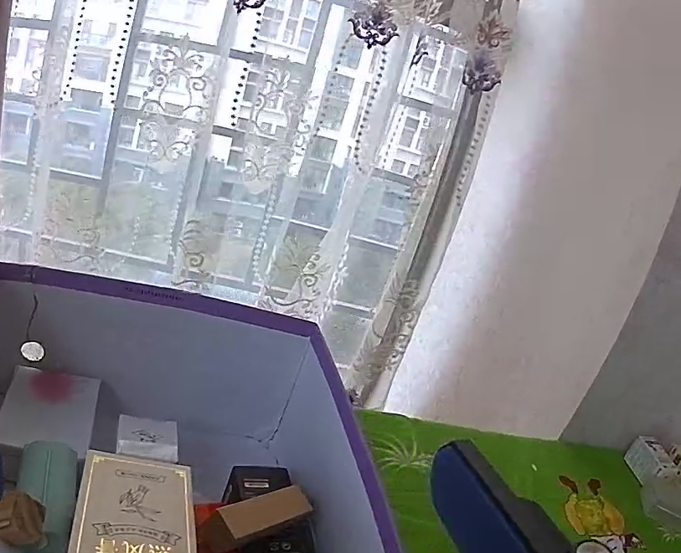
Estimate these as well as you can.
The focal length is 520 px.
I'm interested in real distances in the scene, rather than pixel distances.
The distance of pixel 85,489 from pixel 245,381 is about 185 millimetres.
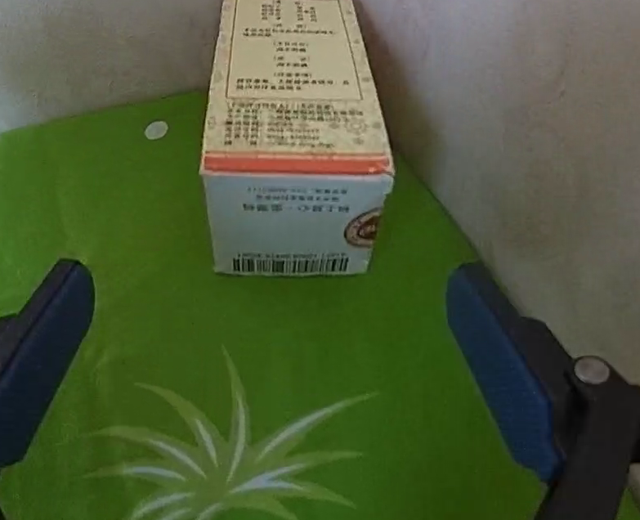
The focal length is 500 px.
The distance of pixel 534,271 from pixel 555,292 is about 11 millimetres.
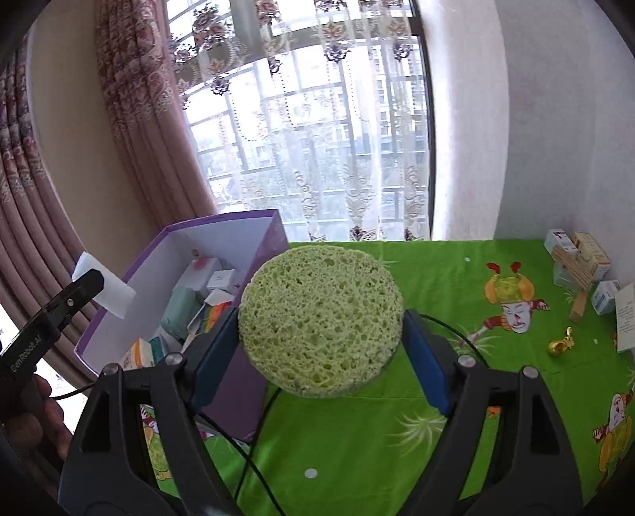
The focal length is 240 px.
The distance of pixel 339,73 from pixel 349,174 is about 319 millimetres.
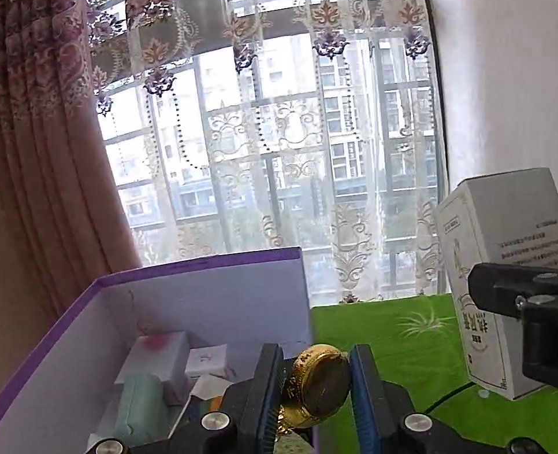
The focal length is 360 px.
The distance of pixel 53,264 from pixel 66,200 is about 157 millimetres.
